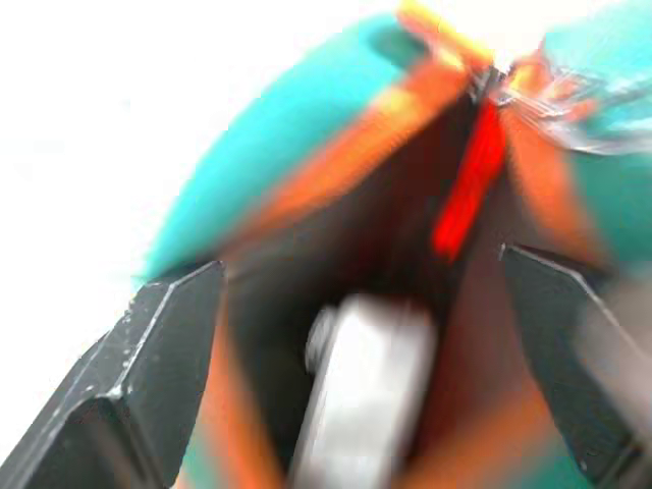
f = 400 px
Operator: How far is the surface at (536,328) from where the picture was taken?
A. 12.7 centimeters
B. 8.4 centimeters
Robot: B.
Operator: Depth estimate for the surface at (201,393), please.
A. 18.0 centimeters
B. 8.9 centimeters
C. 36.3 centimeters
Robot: B.
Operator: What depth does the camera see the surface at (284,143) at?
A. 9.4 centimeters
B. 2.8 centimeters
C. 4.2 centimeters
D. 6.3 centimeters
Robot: A.
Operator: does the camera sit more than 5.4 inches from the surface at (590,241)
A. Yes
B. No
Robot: B.
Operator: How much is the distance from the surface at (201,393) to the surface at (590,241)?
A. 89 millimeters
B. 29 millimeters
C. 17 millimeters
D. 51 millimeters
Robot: A.
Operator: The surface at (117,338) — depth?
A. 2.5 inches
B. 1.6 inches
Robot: A.
